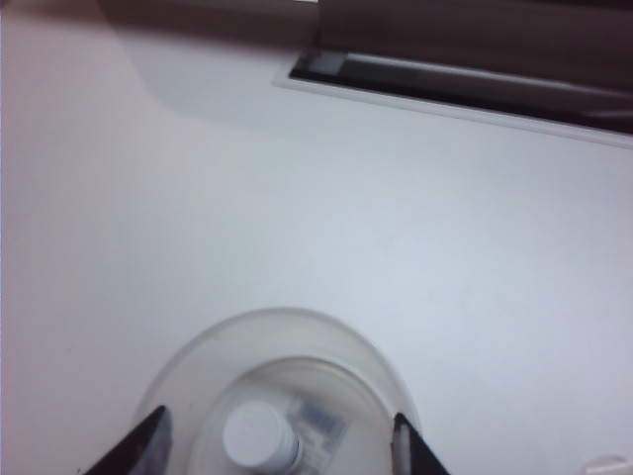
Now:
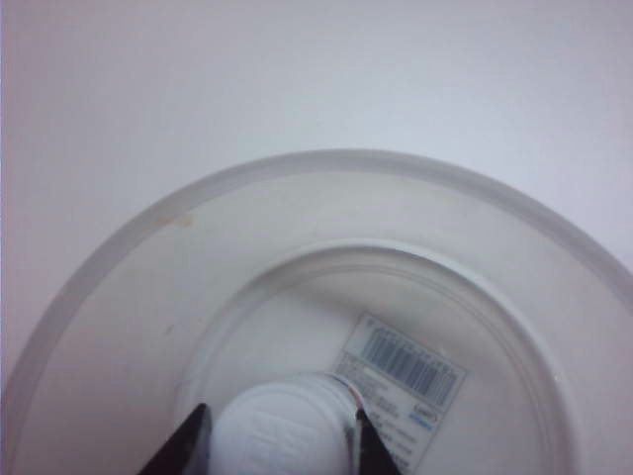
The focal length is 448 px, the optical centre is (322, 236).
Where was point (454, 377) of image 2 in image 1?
[344, 424]
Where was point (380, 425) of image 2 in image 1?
[305, 451]
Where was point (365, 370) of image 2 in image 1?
[298, 423]
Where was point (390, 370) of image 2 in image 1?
[311, 422]
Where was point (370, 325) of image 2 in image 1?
[301, 398]
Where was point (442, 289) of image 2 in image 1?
[339, 378]
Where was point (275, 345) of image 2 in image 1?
[251, 412]
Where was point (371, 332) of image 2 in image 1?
[302, 402]
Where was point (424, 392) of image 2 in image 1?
[328, 432]
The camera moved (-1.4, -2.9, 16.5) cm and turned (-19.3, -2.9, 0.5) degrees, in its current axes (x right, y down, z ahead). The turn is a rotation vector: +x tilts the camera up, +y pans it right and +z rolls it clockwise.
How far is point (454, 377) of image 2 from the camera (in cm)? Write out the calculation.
In image 1: (344, 424)
Lens distortion: small
Corrected for the turn = (344, 424) rotated by (19.3, 2.9, -0.5) degrees = (365, 263)
Parallax in y = 263 - 377 = -114 px
Pixels from centre = 263 - 236 = 27 px
Depth = (focal length * move down - pixels from centre * move ahead) / parallax = (448 * (-2.9) - 27 * 16.5) / (-114) = (-1299.2 - 445.5) / (-114) = -1744.7 / (-114) = 15.3 cm
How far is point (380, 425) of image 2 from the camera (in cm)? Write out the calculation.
In image 1: (305, 451)
Lens distortion: small
Corrected for the turn = (305, 451) rotated by (19.3, 2.9, -0.5) degrees = (329, 286)
Parallax in y = 286 - 425 = -139 px
Pixels from centre = 286 - 236 = 50 px
Depth = (focal length * move down - pixels from centre * move ahead) / parallax = (448 * (-2.9) - 50 * 16.5) / (-139) = (-1299.2 - 825) / (-139) = -2124.2 / (-139) = 15.3 cm
